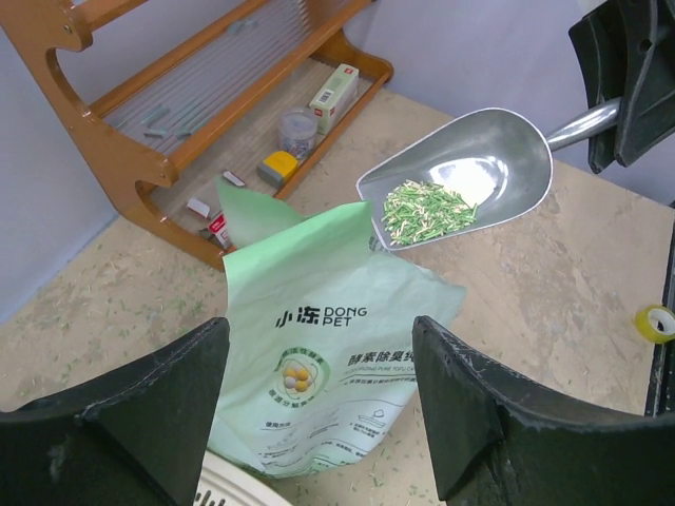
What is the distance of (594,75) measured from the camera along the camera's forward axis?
0.316 m

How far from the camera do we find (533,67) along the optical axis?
0.626m

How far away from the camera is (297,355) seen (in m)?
0.292

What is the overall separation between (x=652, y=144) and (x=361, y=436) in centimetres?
32.4

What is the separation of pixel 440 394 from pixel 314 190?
527 millimetres

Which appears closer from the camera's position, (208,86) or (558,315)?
(208,86)

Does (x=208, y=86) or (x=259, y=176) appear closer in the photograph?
(x=208, y=86)

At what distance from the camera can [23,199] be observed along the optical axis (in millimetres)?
449

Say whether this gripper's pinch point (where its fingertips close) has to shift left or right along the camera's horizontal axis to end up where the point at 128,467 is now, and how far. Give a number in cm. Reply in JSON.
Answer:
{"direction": "left", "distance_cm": 3.2}

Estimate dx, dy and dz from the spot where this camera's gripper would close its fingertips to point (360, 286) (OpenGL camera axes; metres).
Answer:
(0.020, 0.004, -0.139)

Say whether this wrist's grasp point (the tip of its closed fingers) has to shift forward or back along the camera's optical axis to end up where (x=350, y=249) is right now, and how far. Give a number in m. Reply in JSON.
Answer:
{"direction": "forward", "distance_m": 0.121}

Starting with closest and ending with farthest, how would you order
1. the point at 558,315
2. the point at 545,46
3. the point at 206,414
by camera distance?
the point at 206,414, the point at 558,315, the point at 545,46

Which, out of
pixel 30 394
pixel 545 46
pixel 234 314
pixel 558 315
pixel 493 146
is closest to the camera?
pixel 234 314

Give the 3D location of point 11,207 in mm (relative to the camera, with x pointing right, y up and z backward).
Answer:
(-360, 54, -440)

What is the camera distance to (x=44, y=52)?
0.348 metres

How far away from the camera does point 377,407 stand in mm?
360

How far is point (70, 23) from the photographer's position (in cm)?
30.3

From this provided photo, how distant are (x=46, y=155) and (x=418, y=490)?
53.9cm

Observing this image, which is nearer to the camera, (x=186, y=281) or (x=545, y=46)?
(x=186, y=281)

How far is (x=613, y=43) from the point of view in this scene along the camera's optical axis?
31.3cm

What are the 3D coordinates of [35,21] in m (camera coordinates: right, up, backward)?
(-0.243, 0.186, -0.322)

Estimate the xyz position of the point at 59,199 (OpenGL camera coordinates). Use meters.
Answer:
(-0.339, 0.068, -0.486)

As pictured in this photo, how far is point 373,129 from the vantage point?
69.1 cm

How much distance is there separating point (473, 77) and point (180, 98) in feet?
1.551

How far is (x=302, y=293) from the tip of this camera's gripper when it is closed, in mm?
119

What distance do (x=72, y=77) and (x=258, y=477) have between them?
1.461 ft

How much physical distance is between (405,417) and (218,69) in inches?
18.86
